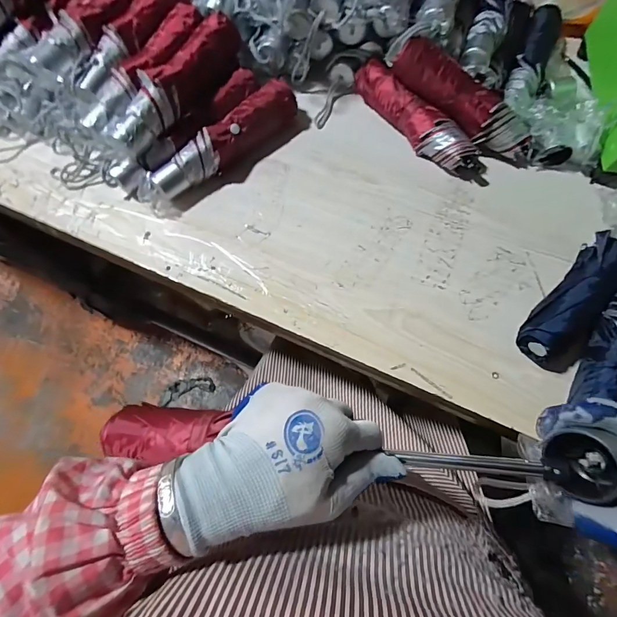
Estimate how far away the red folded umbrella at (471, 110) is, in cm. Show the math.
Opposite edges: (402, 49), (532, 157)
Physical size ≈ 23.1 cm
Apparent size = √((532 - 402)² + (157 - 49)²) = 169 px
Focal length ≈ 350 px
Depth = focal length · physical size / apparent size = 350 · 23.1 / 169 = 47.8 cm
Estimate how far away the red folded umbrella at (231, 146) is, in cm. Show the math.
Opposite edges: (152, 195), (293, 93)
Physical size ≈ 24.6 cm
Apparent size = √((293 - 152)² + (195 - 93)²) = 174 px
Depth = focal length · physical size / apparent size = 350 · 24.6 / 174 = 49.5 cm
